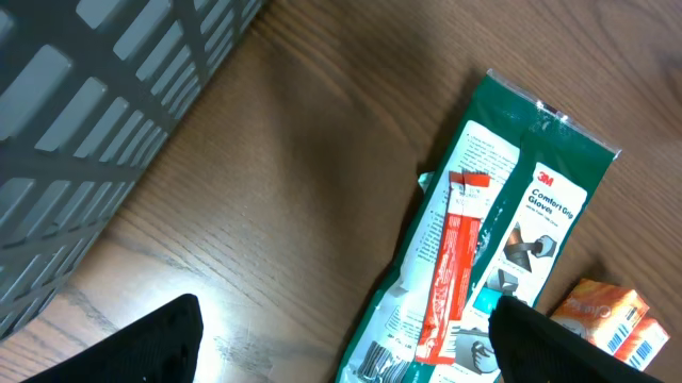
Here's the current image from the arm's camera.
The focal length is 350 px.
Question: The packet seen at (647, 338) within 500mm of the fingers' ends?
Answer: Yep.

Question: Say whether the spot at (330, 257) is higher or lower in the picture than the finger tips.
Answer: Higher.

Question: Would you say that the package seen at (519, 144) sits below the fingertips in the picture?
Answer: Nope.

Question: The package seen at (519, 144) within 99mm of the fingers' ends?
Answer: Nope.

